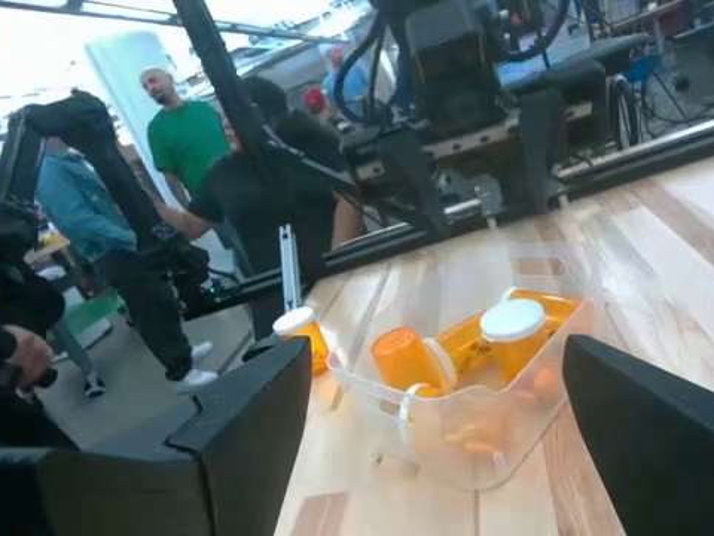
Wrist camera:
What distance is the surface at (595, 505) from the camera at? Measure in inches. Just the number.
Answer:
10.0
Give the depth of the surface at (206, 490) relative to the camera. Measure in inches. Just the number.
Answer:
2.4
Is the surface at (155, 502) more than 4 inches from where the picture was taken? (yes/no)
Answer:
no
